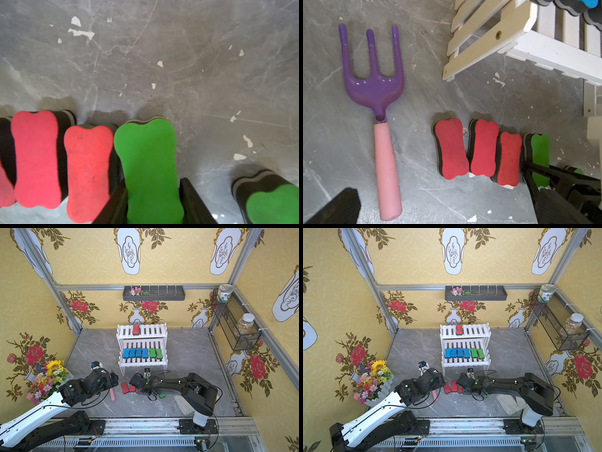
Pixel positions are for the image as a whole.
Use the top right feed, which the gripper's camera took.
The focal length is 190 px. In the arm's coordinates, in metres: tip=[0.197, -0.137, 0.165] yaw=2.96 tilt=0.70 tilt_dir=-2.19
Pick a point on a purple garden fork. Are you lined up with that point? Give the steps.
Purple garden fork: pixel (384, 139)
Spot straight below the gripper: (403, 152)
Gap right in the picture ≈ -0.025 m
Gap up in the picture ≈ 0.018 m
Picture right, in the arm's axes = (cos(yaw), sin(yaw)) = (cos(2.96), sin(2.96)) = (-0.984, 0.181)
Picture up, in the arm's axes = (-sin(yaw), cos(yaw)) = (-0.181, -0.984)
Move = gap right × picture right + gap up × picture up = -0.025 × (-0.984, 0.181) + 0.018 × (-0.181, -0.984) = (0.021, -0.022) m
New position = tip + move = (0.197, -0.137) + (0.021, -0.022) = (0.218, -0.159) m
Distance to move = √(0.021² + (-0.022)²) = 0.030 m
Lined up (within 0.02 m)? 0.030 ≥ 0.02, so no
